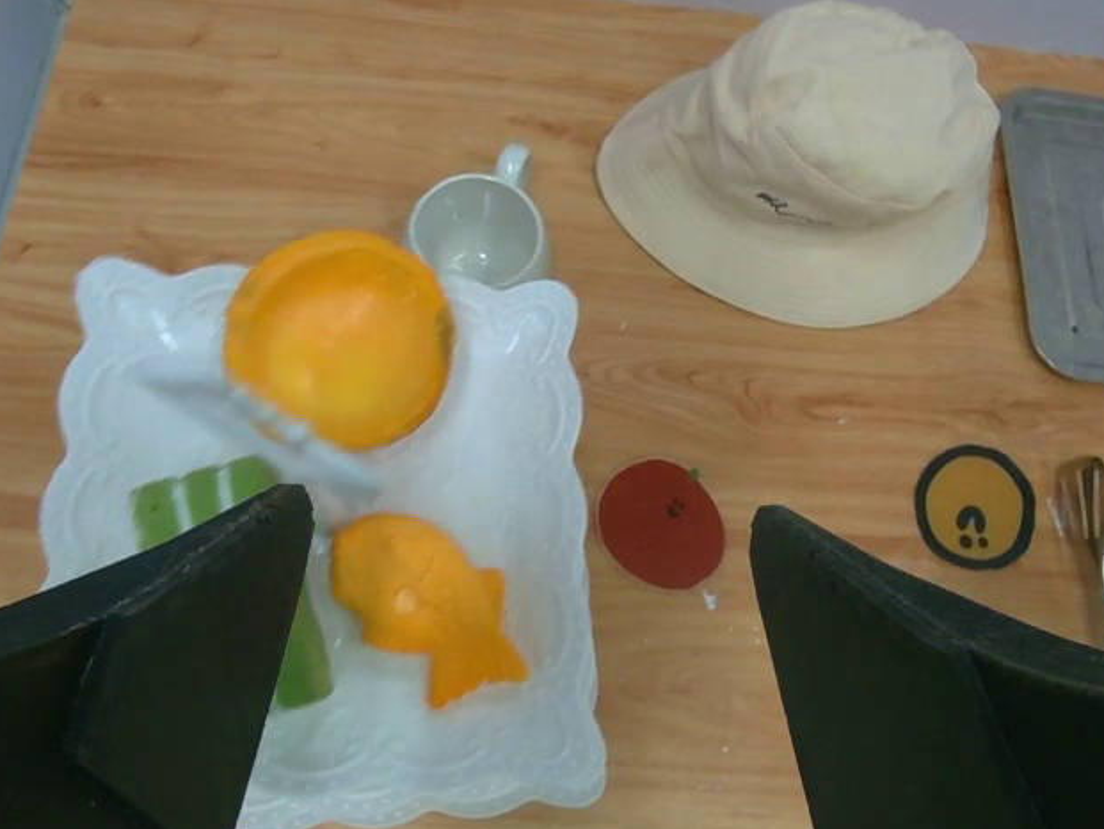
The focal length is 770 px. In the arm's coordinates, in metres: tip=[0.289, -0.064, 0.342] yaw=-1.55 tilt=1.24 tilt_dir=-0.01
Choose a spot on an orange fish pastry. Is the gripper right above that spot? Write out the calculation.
Orange fish pastry: at (411, 587)
Where the gripper would land: (508, 577)
Gap right in the picture ≈ -0.026 m
Gap up in the picture ≈ -0.006 m
Picture right, in the arm's axes = (cos(yaw), sin(yaw)) = (cos(-1.55), sin(-1.55)) = (0.021, -1.000)
Picture up, in the arm's axes = (-sin(yaw), cos(yaw)) = (1.000, 0.021)
Move = gap right × picture right + gap up × picture up = -0.026 × (0.021, -1.000) + (-0.006) × (1.000, 0.021) = (-0.007, 0.026) m
Target = tip + move = (0.289, -0.064) + (-0.007, 0.026) = (0.282, -0.038) m
Distance to move = √((-0.007)² + 0.026²) = 0.027 m
Lined up (within 0.02 m)? 0.027 ≥ 0.02, so no
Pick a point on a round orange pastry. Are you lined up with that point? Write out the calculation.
Round orange pastry: at (338, 312)
Where the gripper would land: (508, 577)
Gap right in the picture ≈ -0.050 m
Gap up in the picture ≈ 0.064 m
Picture right, in the arm's axes = (cos(yaw), sin(yaw)) = (cos(-1.55), sin(-1.55)) = (0.021, -1.000)
Picture up, in the arm's axes = (-sin(yaw), cos(yaw)) = (1.000, 0.021)
Move = gap right × picture right + gap up × picture up = -0.050 × (0.021, -1.000) + 0.064 × (1.000, 0.021) = (0.063, 0.051) m
Target = tip + move = (0.289, -0.064) + (0.063, 0.051) = (0.352, -0.013) m
Distance to move = √(0.063² + 0.051²) = 0.081 m
Lined up (within 0.02 m)? 0.081 ≥ 0.02, so no
